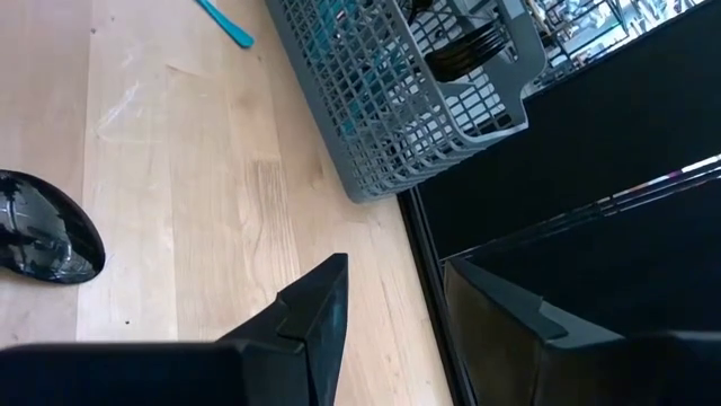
The estimated depth of the point at (302,305) from the camera is 0.072m.
In this image, the depth of the point at (580,141) is roughly 1.179m.
Measured from the camera, the point at (515,385) is 0.066m away.
